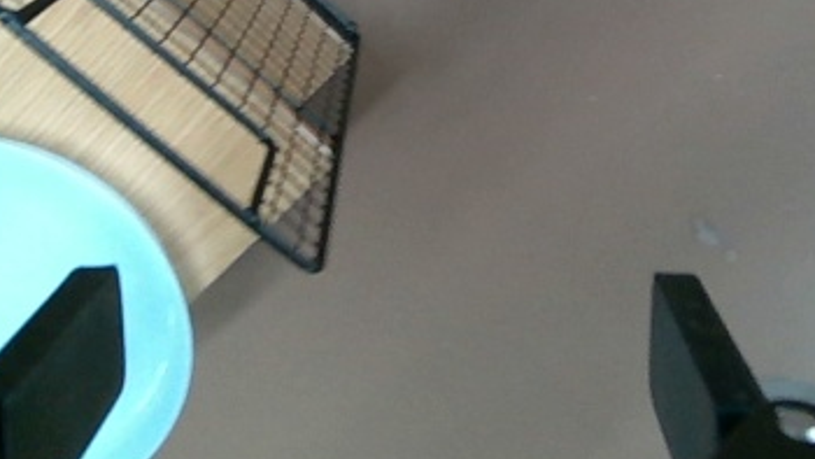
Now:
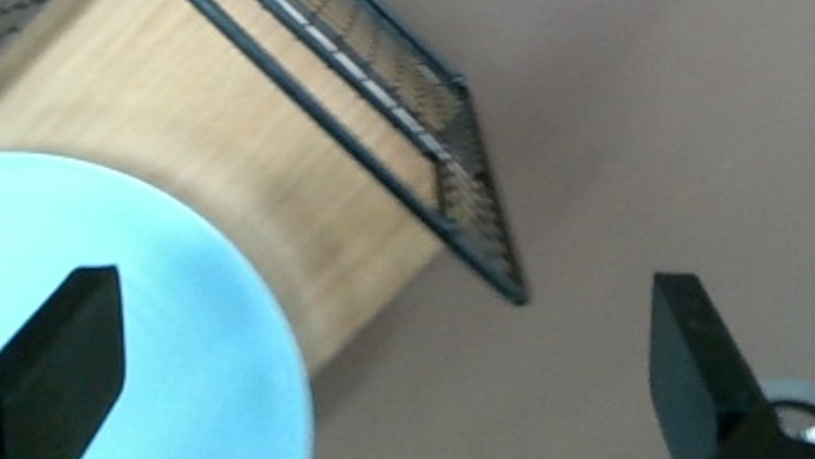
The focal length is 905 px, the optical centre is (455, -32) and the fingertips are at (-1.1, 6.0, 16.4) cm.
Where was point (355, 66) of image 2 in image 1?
[214, 61]
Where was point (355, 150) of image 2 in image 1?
[179, 166]
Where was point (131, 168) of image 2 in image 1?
[37, 140]
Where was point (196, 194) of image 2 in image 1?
[94, 159]
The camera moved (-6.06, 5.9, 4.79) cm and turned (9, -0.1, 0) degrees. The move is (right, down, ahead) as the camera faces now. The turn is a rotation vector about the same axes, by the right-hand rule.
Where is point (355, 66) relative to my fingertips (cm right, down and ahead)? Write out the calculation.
Match in image 1: (214, 61)
Lens distortion: small
Without the rotation = (214, 61) rotated by (-9, 0.1, 0) degrees = (209, 208)
Shift in x = 209 - 355 = -146 px
Pixels from centre = 209 - 455 = -246 px
Depth = (focal length * move right - pixels from centre * move ahead) / shift = (905 * (-6.06) - (-246) * 4.79) / (-146) = (-5484.3 - (-1178.34)) / (-146) = -4305.96 / (-146) = 29.5 cm
Right of the camera = (x - centre x) * depth / focal length = (355 - 455) * 29.5 / 905 = -3.3 cm
Down from the camera = (y - centre y) * depth / focal length = (66 - (-32)) * 29.5 / 905 = 3.2 cm
Offset = (right, down, depth) - fingertips = (-3.3, 3.2, 29.5) - (-1.1, 6.0, 16.4) = (-2.2, -2.8, 13.1) cm
Between the fingers? no
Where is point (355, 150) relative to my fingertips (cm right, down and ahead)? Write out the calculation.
Match in image 1: (179, 166)
Lens distortion: small
Without the rotation = (179, 166) rotated by (-9, 0.1, 0) degrees = (167, 321)
Shift in x = 167 - 355 = -188 px
Pixels from centre = 167 - 455 = -288 px
Depth = (focal length * move right - pixels from centre * move ahead) / shift = (905 * (-6.06) - (-288) * 4.79) / (-188) = (-5484.3 - (-1379.52)) / (-188) = -4104.78 / (-188) = 21.8 cm
Right of the camera = (x - centre x) * depth / focal length = (355 - 455) * 21.8 / 905 = -2.4 cm
Down from the camera = (y - centre y) * depth / focal length = (150 - (-32)) * 21.8 / 905 = 4.4 cm
Offset = (right, down, depth) - fingertips = (-2.4, 4.4, 21.8) - (-1.1, 6.0, 16.4) = (-1.3, -1.6, 5.4) cm
Between the fingers? no
